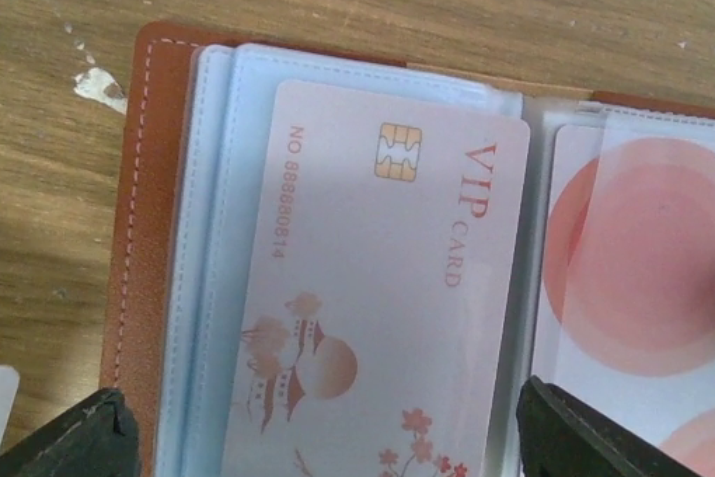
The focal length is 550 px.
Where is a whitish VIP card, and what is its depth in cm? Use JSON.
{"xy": [390, 204], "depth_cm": 10.8}
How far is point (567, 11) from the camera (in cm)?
13.0
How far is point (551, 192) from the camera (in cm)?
11.6
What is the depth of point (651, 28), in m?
0.133
